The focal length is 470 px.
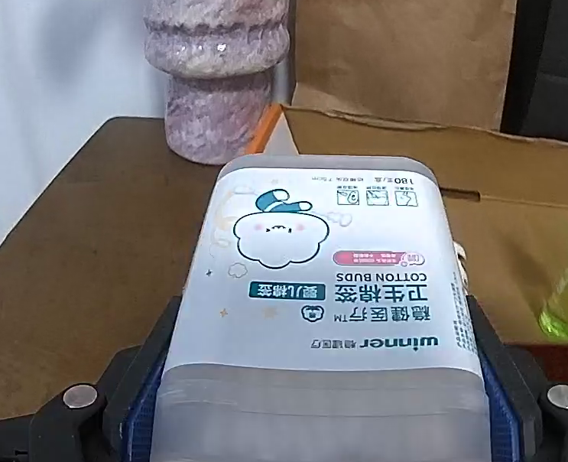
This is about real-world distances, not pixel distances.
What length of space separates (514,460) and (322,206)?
67mm

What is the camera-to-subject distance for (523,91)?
359mm

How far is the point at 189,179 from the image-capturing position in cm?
42.1

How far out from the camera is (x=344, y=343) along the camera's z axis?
84 mm

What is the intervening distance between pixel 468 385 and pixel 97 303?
27.8cm

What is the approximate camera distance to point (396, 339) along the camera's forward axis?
0.275 feet

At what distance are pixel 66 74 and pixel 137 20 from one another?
0.422 feet

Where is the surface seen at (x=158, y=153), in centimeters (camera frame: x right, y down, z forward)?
(-12.5, -7.5, 45.3)

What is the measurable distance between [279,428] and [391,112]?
15.11 inches

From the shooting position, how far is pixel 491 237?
0.361 metres

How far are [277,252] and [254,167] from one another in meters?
0.029

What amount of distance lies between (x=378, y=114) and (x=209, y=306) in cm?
36.8

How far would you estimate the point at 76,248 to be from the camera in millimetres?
345

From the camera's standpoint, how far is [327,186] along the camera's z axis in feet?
0.364

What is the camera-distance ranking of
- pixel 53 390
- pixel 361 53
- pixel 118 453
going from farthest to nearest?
1. pixel 361 53
2. pixel 53 390
3. pixel 118 453

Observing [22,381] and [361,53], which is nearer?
[22,381]

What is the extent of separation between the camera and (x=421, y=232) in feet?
0.329

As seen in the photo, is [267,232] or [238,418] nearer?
[238,418]

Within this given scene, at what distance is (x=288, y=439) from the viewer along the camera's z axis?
75mm

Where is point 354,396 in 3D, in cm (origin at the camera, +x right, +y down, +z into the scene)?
(1.2, 2.9, 7.8)

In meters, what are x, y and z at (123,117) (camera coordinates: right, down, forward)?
(-0.189, -0.128, 0.515)

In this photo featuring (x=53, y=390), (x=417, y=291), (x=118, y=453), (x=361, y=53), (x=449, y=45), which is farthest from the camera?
(x=361, y=53)

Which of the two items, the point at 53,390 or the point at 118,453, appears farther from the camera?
the point at 53,390
